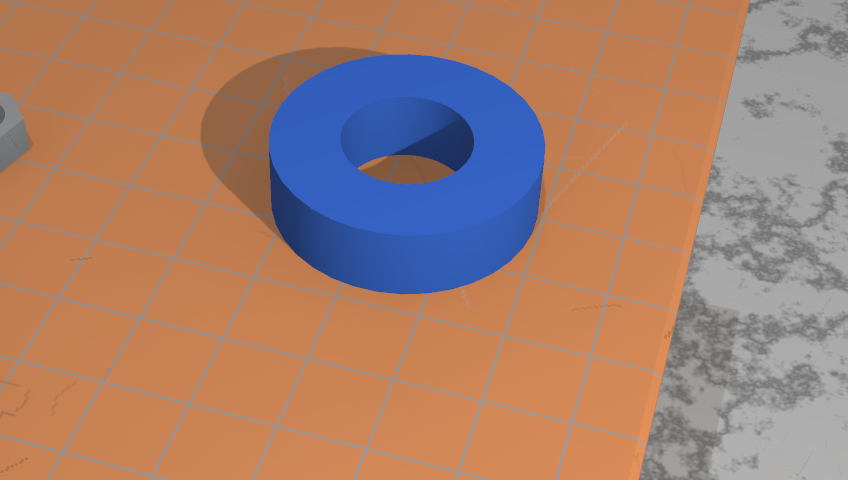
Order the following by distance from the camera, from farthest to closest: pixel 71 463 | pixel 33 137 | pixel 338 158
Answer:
pixel 33 137, pixel 338 158, pixel 71 463

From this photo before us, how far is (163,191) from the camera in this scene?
38.3 centimetres

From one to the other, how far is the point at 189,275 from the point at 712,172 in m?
1.332

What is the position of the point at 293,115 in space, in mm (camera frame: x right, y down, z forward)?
(-32, -30, 376)

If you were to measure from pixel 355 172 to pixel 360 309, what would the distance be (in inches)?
1.26

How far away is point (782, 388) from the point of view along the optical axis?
4.699ft

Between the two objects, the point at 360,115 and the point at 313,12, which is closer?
the point at 360,115

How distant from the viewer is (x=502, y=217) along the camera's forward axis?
0.355 m

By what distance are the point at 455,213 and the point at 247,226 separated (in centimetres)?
5.4

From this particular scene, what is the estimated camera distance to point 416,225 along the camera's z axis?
13.78 inches

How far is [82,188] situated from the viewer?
38.3 centimetres

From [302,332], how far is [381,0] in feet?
0.423

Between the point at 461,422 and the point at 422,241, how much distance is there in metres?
0.043

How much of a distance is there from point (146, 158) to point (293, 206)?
5.3 centimetres

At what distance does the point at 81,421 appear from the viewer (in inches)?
13.03

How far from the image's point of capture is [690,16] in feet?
1.454

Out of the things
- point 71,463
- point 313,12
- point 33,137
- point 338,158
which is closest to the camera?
point 71,463

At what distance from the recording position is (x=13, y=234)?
37.0 cm

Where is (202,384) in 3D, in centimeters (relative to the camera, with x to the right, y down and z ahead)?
(-4.8, 3.2, 33.9)

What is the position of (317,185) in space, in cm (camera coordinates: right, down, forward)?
(-2.5, -1.3, 35.8)

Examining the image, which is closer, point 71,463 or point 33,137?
point 71,463

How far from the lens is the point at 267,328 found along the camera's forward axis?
1.154 ft

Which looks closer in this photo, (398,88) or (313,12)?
(398,88)
